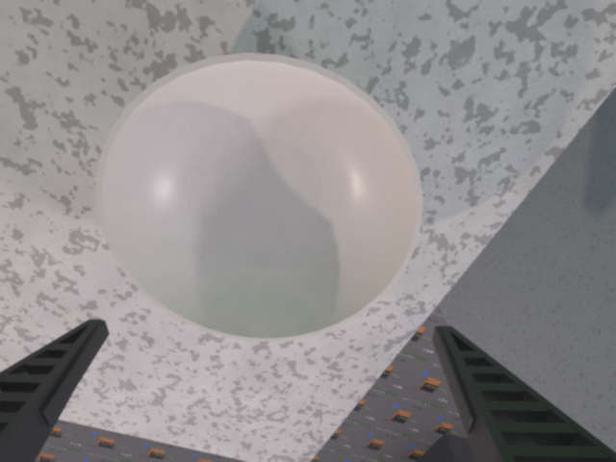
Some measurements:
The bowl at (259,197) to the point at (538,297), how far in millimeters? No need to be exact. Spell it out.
five hundred eighty-eight millimetres
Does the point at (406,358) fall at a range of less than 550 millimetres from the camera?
no
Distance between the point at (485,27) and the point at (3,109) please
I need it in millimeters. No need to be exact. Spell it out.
two hundred sixty-five millimetres
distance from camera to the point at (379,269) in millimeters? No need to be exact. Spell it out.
two hundred twenty-nine millimetres
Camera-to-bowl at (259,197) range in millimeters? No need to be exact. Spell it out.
two hundred forty millimetres
